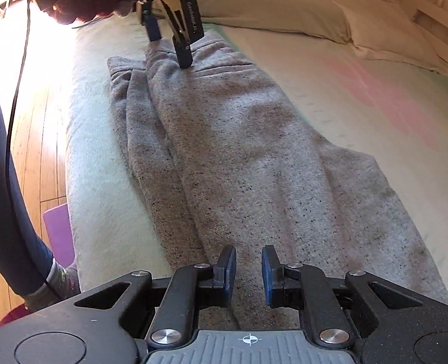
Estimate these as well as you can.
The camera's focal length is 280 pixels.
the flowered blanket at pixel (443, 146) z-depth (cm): 43.6
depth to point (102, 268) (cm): 18.0
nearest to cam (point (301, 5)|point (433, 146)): point (433, 146)
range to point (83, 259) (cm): 18.1
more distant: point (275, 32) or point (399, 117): point (275, 32)
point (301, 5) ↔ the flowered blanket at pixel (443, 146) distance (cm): 45.1
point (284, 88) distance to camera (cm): 41.9
